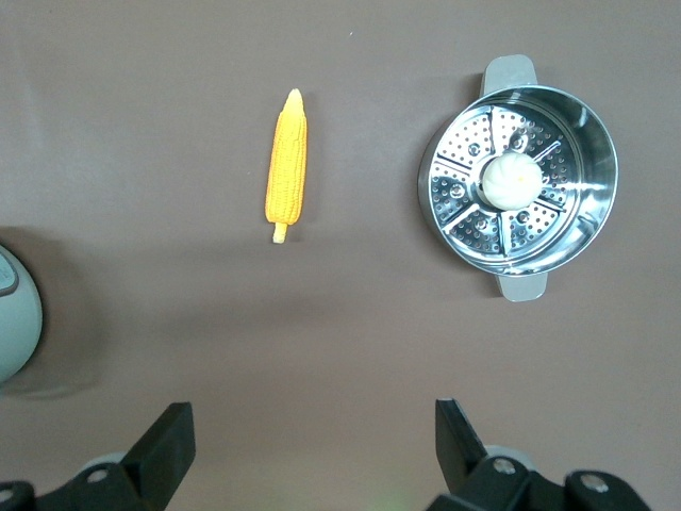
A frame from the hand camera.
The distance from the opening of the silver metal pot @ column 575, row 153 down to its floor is 0.065 m.
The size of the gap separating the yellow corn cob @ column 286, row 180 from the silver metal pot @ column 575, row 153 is 0.151 m.
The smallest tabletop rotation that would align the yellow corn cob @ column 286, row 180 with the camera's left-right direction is 82 deg.
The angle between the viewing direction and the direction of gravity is 10 deg.
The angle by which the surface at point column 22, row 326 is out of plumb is 5 deg.
